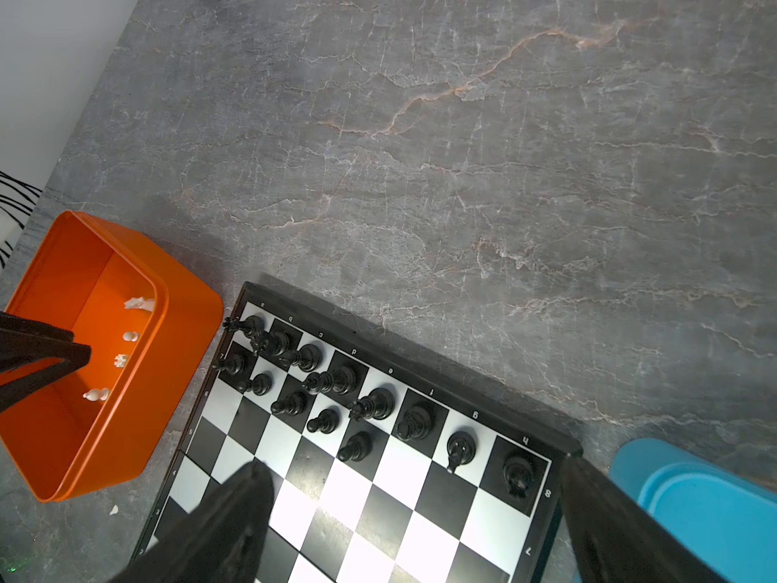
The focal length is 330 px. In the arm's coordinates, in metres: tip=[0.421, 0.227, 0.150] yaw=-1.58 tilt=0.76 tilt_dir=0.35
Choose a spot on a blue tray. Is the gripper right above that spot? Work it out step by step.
Blue tray: pixel (746, 509)
Going straight down, the gripper lands at: (472, 420)
Gap right in the image ≈ 0.138 m
Gap up in the image ≈ -0.038 m
Image right, in the arm's axes = (cos(yaw), sin(yaw)) = (cos(-1.58), sin(-1.58)) = (-0.009, -1.000)
Image up, in the arm's axes = (-sin(yaw), cos(yaw)) = (1.000, -0.009)
Move = gap right × image right + gap up × image up = 0.138 × (-0.009, -1.000) + (-0.038) × (1.000, -0.009) = (-0.039, -0.138) m
Goal = tip + move = (0.421, 0.227) + (-0.039, -0.138) = (0.382, 0.089) m
Distance to move = √((-0.039)² + (-0.138)²) = 0.143 m
Lined up (within 0.02 m)? 0.143 ≥ 0.02, so no
